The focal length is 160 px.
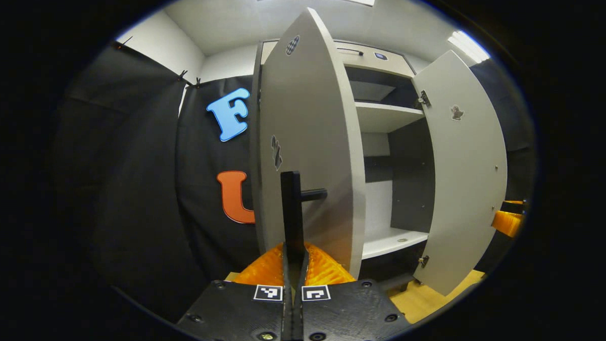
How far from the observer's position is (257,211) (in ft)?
0.965

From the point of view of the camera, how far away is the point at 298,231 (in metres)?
0.111

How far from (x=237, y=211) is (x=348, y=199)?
27.59 inches

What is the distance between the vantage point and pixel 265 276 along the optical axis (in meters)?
0.078

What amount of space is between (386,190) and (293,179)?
626mm

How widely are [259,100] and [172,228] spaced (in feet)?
2.316

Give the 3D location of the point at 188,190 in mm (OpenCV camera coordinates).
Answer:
(-558, 110, 637)

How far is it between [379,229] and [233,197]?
685 mm

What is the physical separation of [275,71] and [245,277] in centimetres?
33.0

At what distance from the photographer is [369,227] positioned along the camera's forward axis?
0.610 metres

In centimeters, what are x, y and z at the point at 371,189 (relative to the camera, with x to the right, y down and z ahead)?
(28.3, 8.6, 61.5)

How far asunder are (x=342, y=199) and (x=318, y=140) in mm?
63

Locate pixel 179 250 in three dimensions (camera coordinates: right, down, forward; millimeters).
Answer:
(-569, 422, 492)

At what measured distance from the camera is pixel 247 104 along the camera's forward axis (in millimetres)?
784

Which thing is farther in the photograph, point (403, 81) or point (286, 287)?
point (403, 81)

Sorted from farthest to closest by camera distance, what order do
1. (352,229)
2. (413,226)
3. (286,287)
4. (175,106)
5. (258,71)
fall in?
(175,106)
(413,226)
(258,71)
(352,229)
(286,287)

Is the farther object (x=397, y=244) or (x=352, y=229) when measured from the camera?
(x=397, y=244)

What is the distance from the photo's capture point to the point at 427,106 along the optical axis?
0.327m

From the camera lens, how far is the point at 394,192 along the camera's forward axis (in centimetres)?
60.4

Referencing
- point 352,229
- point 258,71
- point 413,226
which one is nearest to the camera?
point 352,229

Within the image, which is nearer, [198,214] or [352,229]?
[352,229]

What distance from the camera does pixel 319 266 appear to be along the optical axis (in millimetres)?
91

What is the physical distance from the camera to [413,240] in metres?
0.347
